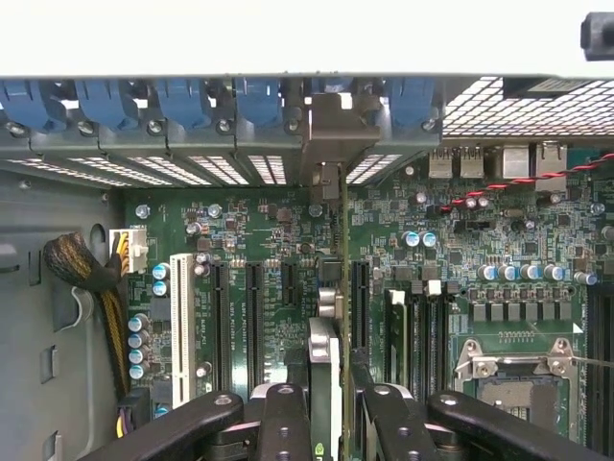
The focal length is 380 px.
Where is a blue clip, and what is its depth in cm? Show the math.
Pixel: (183, 101)
Edge pixels: (160, 107), (207, 98)
Size in pixels = sqrt((207 - 160)**2 + (107 - 98)**2) = 48 px
Real size ~ 1.3 cm
Depth = focal length * real size / size in pixels = 380 * 1.3 / 48 = 10.3 cm
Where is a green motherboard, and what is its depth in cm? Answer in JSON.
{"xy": [270, 231], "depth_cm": 22.1}
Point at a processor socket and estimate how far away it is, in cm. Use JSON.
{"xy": [518, 376], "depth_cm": 22.4}
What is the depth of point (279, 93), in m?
0.109
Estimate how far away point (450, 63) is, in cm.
7.2
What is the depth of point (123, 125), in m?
0.107
